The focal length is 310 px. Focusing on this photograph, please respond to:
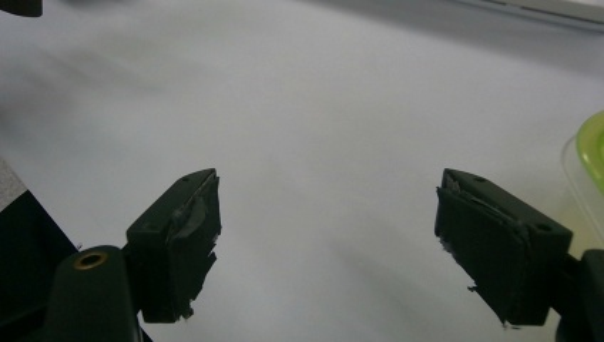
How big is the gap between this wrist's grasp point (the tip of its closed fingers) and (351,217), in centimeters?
5.9

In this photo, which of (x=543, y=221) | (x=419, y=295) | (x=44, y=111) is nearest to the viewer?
(x=543, y=221)

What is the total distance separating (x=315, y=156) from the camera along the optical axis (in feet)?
0.625

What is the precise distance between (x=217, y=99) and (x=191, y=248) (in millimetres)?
175

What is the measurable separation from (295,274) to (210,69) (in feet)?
0.588

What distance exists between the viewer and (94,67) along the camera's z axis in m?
0.277

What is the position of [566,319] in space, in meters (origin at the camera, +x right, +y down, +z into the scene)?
(0.056, 0.031, 0.064)

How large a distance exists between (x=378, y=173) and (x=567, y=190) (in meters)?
0.093

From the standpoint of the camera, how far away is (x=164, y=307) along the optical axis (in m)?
0.068

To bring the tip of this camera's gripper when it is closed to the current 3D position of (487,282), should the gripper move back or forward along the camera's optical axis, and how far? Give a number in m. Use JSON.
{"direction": "back", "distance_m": 0.035}

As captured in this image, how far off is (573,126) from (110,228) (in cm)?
27.6

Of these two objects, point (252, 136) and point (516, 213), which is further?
point (252, 136)

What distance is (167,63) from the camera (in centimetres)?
26.4

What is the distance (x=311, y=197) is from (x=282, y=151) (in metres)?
0.038

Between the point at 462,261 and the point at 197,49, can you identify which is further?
the point at 197,49

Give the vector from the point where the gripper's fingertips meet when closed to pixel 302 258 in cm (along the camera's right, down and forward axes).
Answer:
(-0.8, 3.7, 4.8)

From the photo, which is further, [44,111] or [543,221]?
[44,111]

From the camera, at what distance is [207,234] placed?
8.6 cm

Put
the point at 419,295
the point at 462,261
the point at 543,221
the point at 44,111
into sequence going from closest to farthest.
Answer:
the point at 543,221 < the point at 462,261 < the point at 419,295 < the point at 44,111

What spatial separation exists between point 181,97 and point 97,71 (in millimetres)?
100

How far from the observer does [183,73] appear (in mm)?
253

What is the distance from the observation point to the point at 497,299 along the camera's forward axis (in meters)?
0.074

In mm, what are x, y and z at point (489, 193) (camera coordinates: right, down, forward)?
(49, 6, 80)

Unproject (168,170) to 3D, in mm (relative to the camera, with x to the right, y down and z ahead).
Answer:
(-87, -1, 205)

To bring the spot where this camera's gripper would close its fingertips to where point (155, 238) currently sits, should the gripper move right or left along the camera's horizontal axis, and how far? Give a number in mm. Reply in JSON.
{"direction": "left", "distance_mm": 39}

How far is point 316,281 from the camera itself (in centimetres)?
15.3

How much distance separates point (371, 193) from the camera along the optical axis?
172 millimetres
